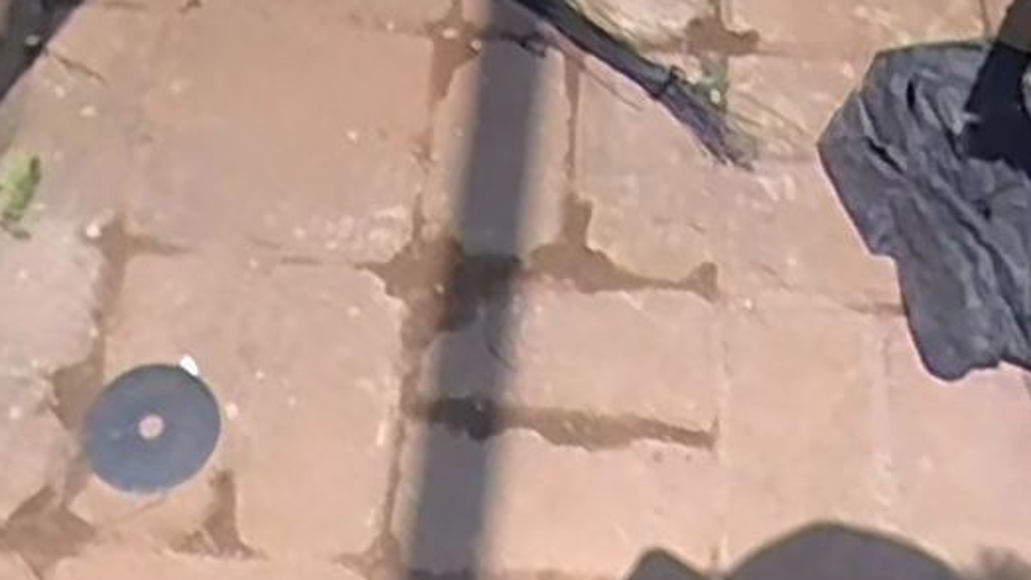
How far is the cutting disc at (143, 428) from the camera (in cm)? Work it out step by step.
Opposite edges: (82, 428), (221, 428)
Physical size ≈ 9.3 cm
Size in the image = 221 - 82 = 139 px
Focal length ≈ 1350 px
Depth = focal length · physical size / size in the image = 1350 · 9.3 / 139 = 90.3 cm
